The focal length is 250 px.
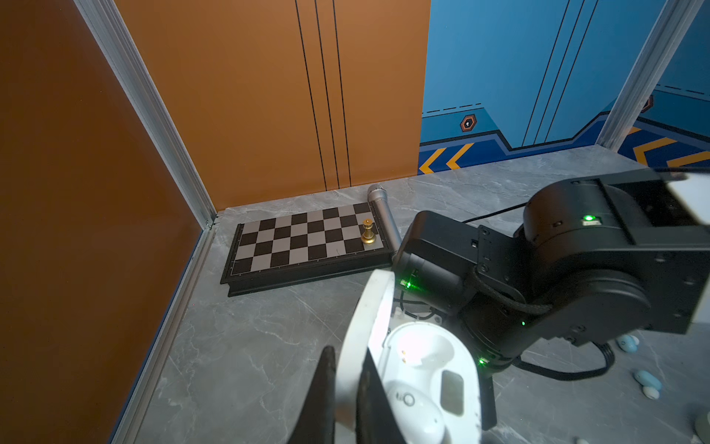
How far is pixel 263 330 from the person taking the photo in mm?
407

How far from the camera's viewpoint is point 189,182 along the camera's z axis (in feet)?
2.069

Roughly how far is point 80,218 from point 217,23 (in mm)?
399

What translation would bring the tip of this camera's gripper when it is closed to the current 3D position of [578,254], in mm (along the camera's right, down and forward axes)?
(126, -32, 39)

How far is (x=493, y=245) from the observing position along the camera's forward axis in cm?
19.1

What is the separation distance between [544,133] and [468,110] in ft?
0.904

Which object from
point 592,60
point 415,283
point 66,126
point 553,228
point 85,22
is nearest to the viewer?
point 553,228

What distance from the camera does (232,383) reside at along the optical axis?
353mm

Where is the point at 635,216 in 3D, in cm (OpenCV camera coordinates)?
(15.4, 0.0, 13.2)

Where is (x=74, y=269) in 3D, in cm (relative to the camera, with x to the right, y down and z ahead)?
(-36.8, 6.6, 33.6)

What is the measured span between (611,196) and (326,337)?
1.172 ft

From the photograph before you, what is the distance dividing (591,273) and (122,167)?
0.632 meters

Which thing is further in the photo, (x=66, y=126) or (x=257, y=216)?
(x=257, y=216)

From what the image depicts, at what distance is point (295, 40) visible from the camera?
1.695 feet

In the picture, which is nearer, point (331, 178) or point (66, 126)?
point (66, 126)

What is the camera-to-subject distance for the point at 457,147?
2.346ft

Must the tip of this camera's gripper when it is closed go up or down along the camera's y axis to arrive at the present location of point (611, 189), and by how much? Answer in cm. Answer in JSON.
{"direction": "up", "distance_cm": 6.7}

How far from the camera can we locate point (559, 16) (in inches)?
22.29

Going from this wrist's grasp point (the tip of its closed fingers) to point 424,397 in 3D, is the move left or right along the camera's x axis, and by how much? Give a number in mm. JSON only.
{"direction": "right", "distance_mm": 30}

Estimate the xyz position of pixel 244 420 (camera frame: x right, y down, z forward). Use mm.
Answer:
(-130, 244, 318)

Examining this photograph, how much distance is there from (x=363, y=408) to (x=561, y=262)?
0.460 ft

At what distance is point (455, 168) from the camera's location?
2.475ft

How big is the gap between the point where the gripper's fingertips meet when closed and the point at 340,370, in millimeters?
17

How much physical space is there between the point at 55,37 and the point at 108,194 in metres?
0.220

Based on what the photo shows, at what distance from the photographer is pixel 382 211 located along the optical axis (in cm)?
54.9

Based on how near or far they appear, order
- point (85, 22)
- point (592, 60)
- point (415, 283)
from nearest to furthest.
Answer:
point (415, 283) < point (85, 22) < point (592, 60)

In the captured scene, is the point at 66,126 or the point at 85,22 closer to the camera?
the point at 66,126
